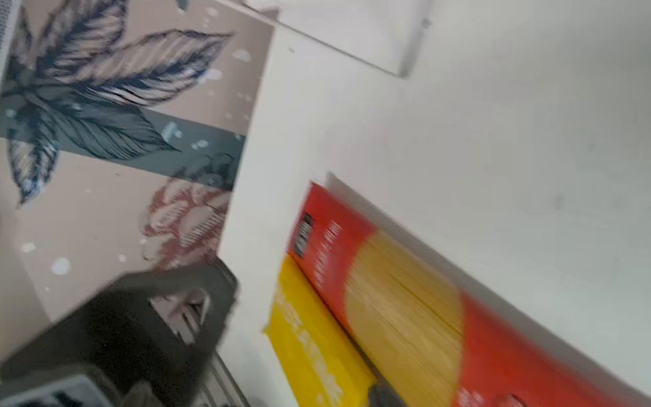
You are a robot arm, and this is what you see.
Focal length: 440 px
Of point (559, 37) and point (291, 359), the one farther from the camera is point (291, 359).
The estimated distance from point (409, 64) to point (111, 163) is 17 inches.
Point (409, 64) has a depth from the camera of 15 inches.
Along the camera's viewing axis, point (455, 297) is 12 inches out.
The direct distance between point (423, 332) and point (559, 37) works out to 8 inches.
